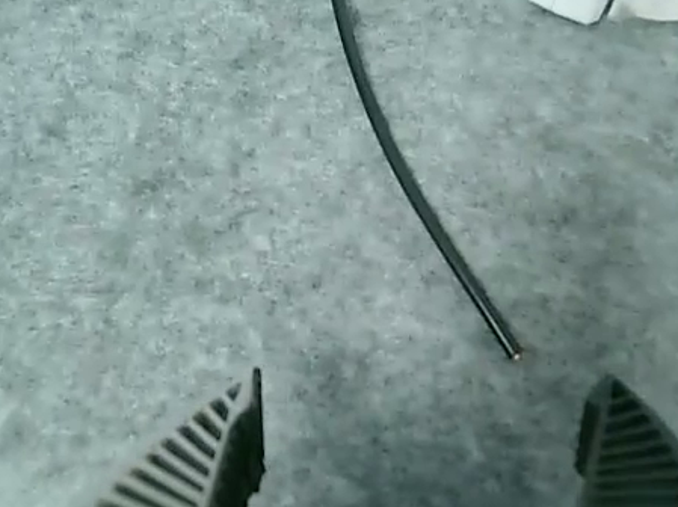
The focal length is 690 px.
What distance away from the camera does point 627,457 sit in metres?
0.099

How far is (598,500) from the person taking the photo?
3.58 inches

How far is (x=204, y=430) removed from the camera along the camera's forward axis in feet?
0.352

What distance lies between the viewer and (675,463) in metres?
0.096

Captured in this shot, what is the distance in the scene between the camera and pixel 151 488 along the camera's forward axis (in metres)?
0.094

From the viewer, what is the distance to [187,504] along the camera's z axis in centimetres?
9.2
